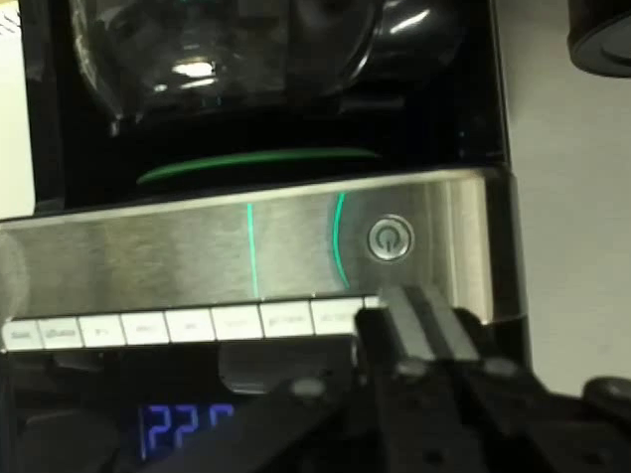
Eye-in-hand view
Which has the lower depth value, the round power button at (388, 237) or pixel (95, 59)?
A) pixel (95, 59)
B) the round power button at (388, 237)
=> B
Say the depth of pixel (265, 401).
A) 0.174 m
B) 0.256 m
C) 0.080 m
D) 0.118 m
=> D
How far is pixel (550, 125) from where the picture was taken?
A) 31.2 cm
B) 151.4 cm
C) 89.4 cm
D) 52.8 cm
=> D
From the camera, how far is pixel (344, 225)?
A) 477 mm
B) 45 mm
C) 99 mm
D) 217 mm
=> D
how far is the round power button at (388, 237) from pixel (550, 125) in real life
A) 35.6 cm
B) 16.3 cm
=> A
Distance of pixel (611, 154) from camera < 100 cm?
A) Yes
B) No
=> A
